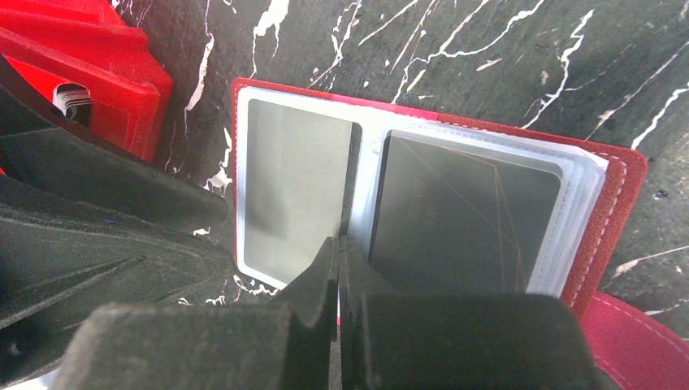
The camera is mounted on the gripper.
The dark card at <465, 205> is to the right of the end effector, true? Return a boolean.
True
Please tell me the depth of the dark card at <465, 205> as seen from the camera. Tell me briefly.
Estimated at 105 millimeters.
